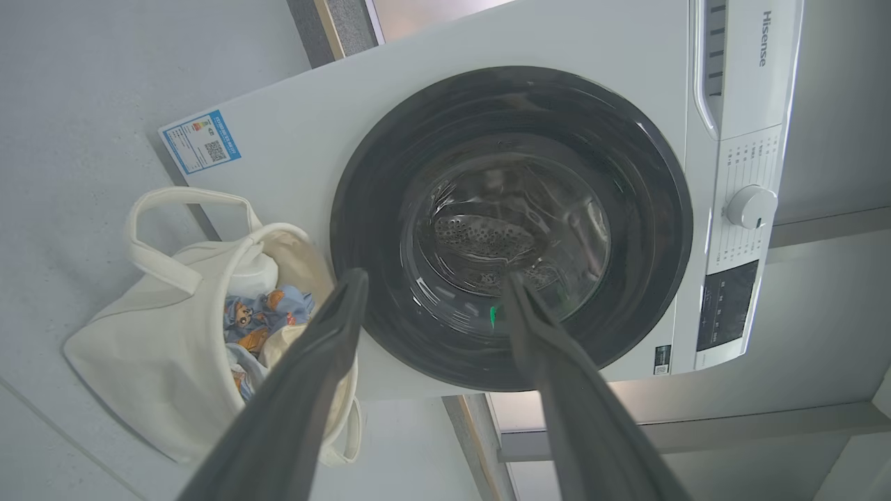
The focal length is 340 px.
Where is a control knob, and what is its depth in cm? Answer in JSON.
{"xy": [748, 206], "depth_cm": 44.1}
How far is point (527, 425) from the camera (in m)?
2.121
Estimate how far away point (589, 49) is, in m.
0.373
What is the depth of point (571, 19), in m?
0.365
